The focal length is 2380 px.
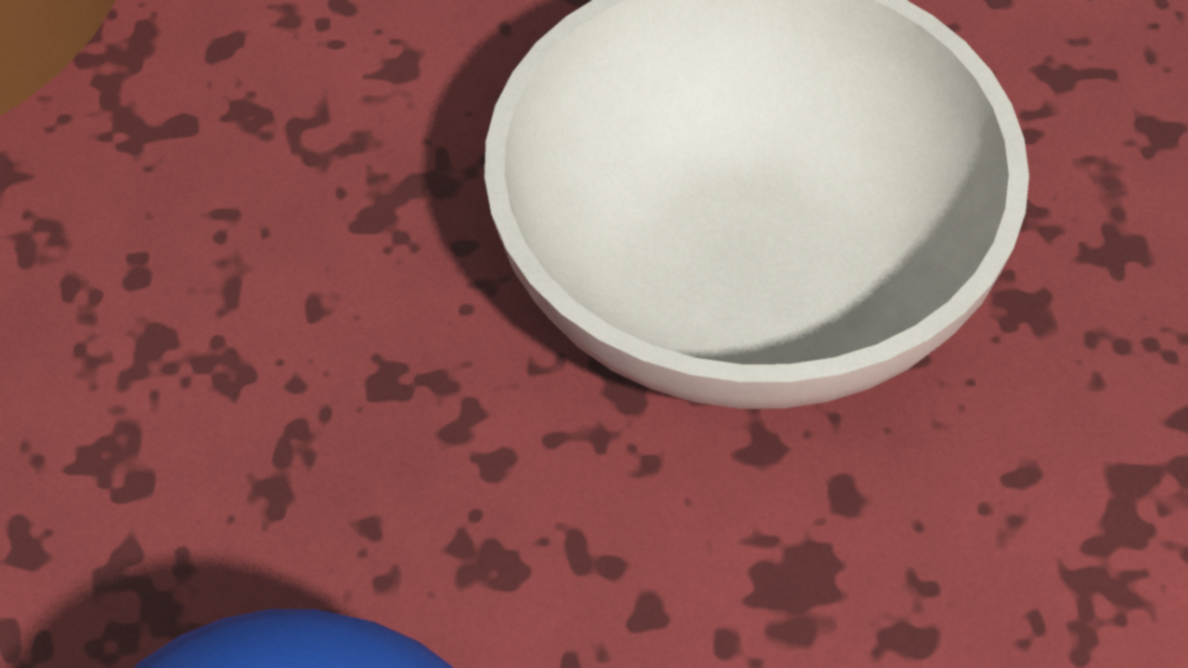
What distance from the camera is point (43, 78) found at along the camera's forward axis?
1.333 ft

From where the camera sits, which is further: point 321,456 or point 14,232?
point 14,232

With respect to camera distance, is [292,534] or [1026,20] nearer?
[292,534]

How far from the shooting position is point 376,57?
41.1 cm

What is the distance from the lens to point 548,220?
37.4 centimetres

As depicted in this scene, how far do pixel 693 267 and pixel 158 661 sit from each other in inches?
4.96

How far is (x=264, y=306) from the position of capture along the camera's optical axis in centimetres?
38.0

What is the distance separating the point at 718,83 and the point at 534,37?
39 millimetres

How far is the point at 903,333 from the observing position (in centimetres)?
34.1

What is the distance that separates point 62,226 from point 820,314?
0.12m

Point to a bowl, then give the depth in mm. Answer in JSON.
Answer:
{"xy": [755, 191], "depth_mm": 388}

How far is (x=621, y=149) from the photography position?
388 millimetres

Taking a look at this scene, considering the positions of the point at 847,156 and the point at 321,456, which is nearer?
the point at 321,456

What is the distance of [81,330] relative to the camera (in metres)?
0.38

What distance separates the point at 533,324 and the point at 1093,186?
0.10 meters

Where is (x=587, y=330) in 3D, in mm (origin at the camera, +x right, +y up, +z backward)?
(-1, 0, -342)

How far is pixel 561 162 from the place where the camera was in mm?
380

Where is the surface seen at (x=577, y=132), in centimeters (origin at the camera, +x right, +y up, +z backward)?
(-0.3, 3.2, -38.3)
